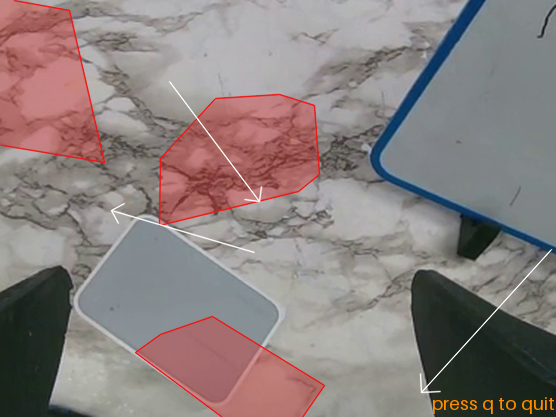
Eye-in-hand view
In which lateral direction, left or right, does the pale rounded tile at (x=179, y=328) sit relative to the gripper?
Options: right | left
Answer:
left
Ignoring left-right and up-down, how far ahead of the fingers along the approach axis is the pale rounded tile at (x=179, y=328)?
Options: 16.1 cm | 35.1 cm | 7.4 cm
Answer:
7.4 cm
